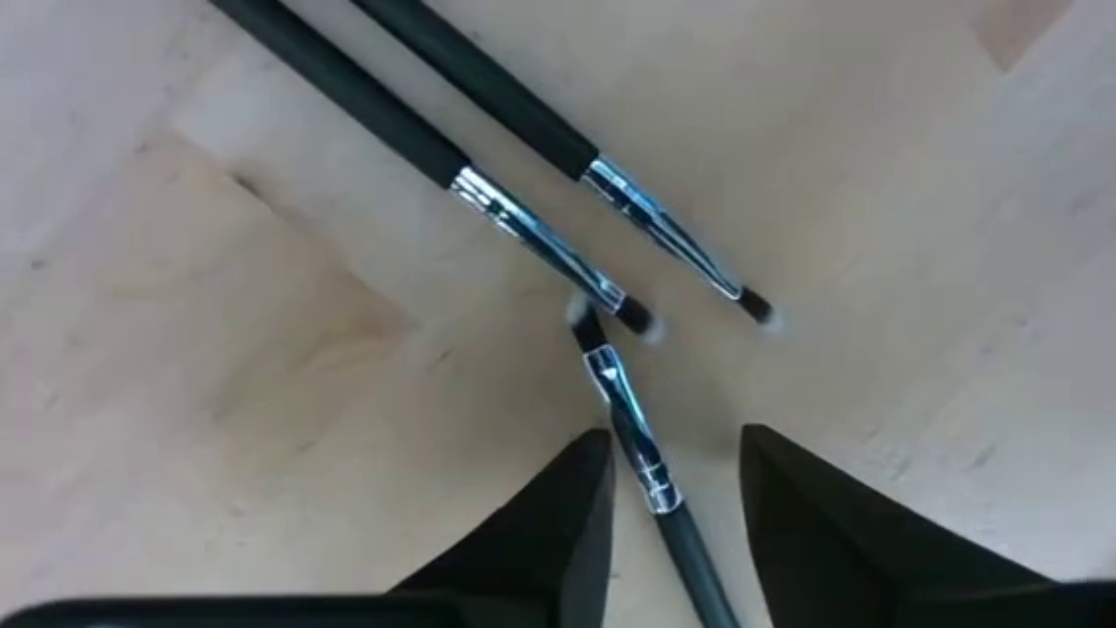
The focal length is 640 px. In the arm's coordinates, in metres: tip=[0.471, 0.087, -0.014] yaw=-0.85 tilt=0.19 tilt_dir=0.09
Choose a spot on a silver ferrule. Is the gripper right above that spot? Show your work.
Silver ferrule: pixel (475, 186)
Where the gripper would land: (687, 456)
Offset right in the picture ≈ -0.033 m
Offset up in the picture ≈ 0.045 m
Picture right, in the arm's axes = (cos(yaw), sin(yaw)) = (cos(-0.85), sin(-0.85)) = (0.660, -0.751)
Picture up, in the arm's axes = (-sin(yaw), cos(yaw)) = (0.751, 0.660)
Move = offset right × picture right + offset up × picture up = -0.033 × (0.660, -0.751) + 0.045 × (0.751, 0.660) = (0.012, 0.054) m
New position = tip + move = (0.471, 0.087) + (0.012, 0.054) = (0.483, 0.141) m
Length of the move = √(0.012² + 0.054²) = 0.055 m
Lined up (within 0.02 m)? 0.055 ≥ 0.02, so no
